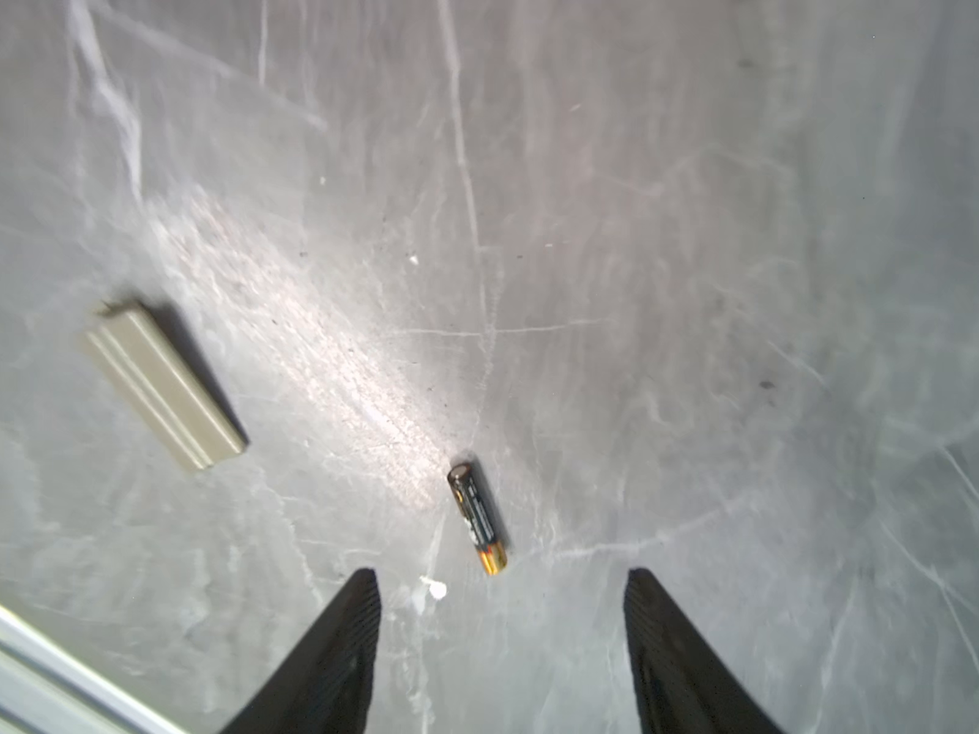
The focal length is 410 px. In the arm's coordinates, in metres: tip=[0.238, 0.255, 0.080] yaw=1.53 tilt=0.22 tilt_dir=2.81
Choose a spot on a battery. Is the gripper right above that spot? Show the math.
Battery: at (459, 478)
Going straight down, the gripper lands at: (492, 446)
Offset right in the picture ≈ -0.014 m
Offset up in the picture ≈ -0.011 m
Picture right, in the arm's axes = (cos(yaw), sin(yaw)) = (cos(1.53), sin(1.53)) = (0.041, 0.999)
Picture up, in the arm's axes = (-sin(yaw), cos(yaw)) = (-0.999, 0.041)
Move = offset right * picture right + offset up * picture up = -0.014 * (0.041, 0.999) + (-0.011) * (-0.999, 0.041) = (0.010, -0.014) m
New position = tip + move = (0.238, 0.255) + (0.010, -0.014) = (0.248, 0.241) m
Distance to move = sqrt(0.010^2 + (-0.014)^2) = 0.017 m
Lined up (within 0.02 m)? 0.017 < 0.02, so yes
